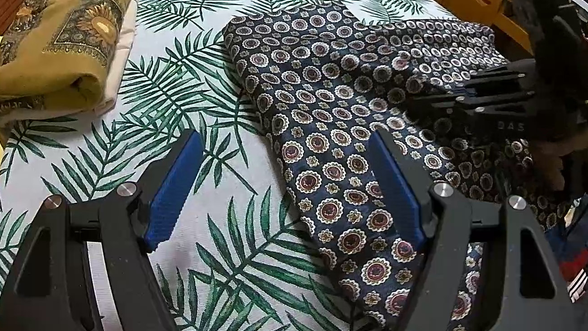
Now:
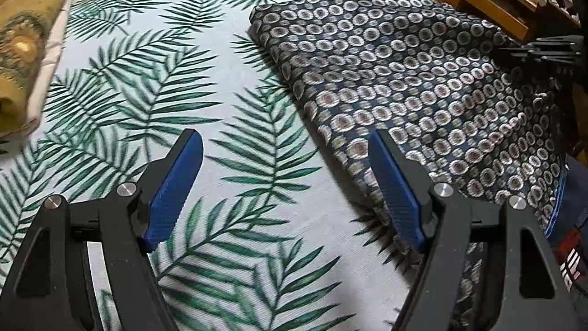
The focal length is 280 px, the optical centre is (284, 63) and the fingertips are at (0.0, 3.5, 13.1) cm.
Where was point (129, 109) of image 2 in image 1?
[215, 98]
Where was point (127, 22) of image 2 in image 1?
[201, 18]
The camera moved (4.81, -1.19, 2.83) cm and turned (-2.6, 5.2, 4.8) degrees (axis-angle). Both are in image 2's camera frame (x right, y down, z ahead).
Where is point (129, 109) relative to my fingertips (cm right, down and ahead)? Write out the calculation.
Match in image 1: (215, 98)
Lens distortion: too large to triangulate
Estimated depth: about 19.8 cm
Right of the camera: about -12.5 cm
Down from the camera: about 3.7 cm
From the fingertips = (right, down, depth) - fingertips = (-12.5, 3.7, 19.8) - (0.0, 3.5, 13.1) = (-12.5, 0.2, 6.7) cm
Between the fingers? no
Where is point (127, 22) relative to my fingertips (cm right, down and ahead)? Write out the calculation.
Match in image 1: (201, 18)
Lens distortion: too large to triangulate
Estimated depth: about 29.2 cm
Right of the camera: about -18.6 cm
Down from the camera: about -4.8 cm
From the fingertips = (right, down, depth) - fingertips = (-18.6, -4.8, 29.2) - (0.0, 3.5, 13.1) = (-18.6, -8.3, 16.1) cm
Between the fingers? no
